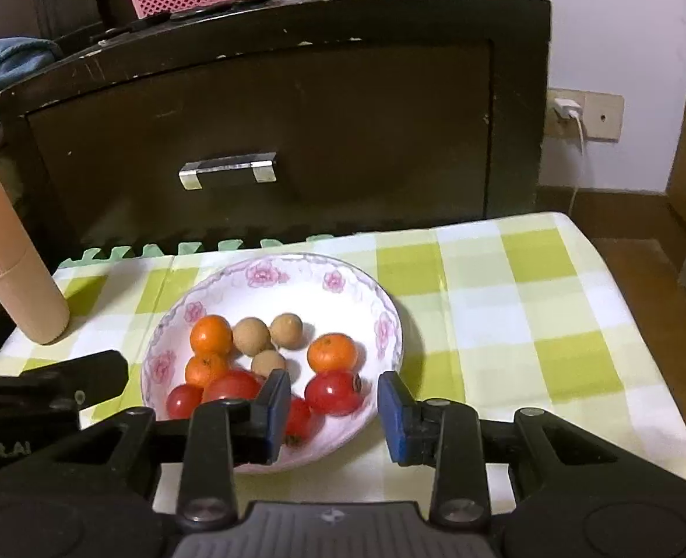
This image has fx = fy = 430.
So how far away from us is pixel column 502, row 262 in this picture? Answer: 13.6 inches
From this vantage point, how far off is pixel column 638, row 344? Answer: 10.2 inches
Not the pixel distance, the real one: how far is pixel column 629, row 203 from pixel column 21, row 20? Answer: 46.3 inches
Farther one, pixel column 442, row 325 or pixel column 21, row 20? Answer: Pixel column 21, row 20
In terms of distance from the camera, by what margin does pixel column 629, row 203 exceed pixel column 237, row 256? Answer: 13.4 inches
Give me the range from the camera to pixel column 456, row 471. Answer: 2.7 inches
